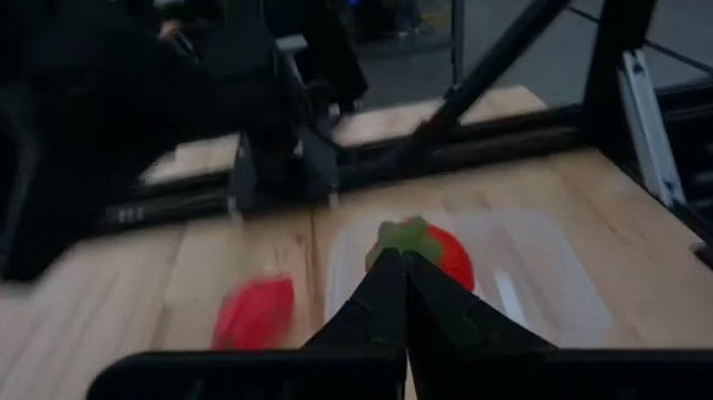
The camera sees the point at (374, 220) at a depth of 16 inches.
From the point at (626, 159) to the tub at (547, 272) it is 7 inches.
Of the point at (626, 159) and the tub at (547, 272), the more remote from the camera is the point at (626, 159).
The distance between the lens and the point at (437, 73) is 93 inches.
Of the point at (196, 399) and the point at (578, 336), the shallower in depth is the point at (196, 399).
